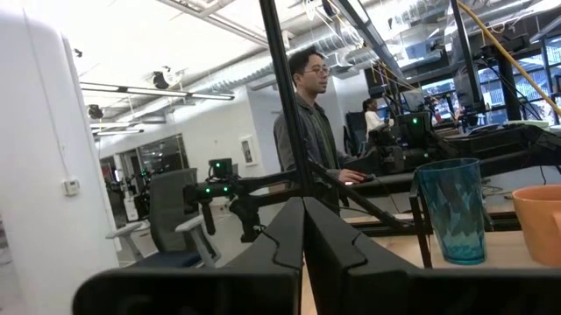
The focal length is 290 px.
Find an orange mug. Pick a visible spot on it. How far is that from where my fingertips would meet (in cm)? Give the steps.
Where the fingertips would meet: pixel (305, 208), depth ≈ 10.9 cm
Orange mug: pixel (540, 213), depth ≈ 37.7 cm
Ahead = object depth - fingertip depth = 37.7 - 10.9 = 26.8 cm
Right of the fingertips ≈ 34.1 cm
Down from the fingertips ≈ 5.3 cm
Distance = √(ahead² + right² + down²) = √(26.8² + 34.1² + 5.3²) = 43.7 cm
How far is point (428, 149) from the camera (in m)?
0.632
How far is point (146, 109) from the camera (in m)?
5.323
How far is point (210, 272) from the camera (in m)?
0.036
